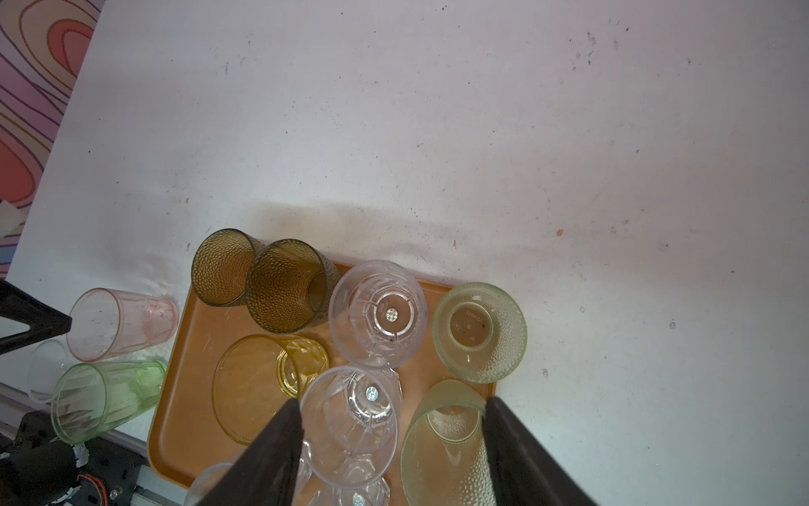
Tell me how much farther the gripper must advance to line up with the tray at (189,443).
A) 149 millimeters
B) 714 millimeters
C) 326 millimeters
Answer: A) 149 millimeters
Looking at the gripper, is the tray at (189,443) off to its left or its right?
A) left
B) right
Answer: A) left
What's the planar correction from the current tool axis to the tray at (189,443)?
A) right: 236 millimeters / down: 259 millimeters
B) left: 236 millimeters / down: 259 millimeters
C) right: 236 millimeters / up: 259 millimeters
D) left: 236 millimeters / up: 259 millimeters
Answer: B) left: 236 millimeters / down: 259 millimeters
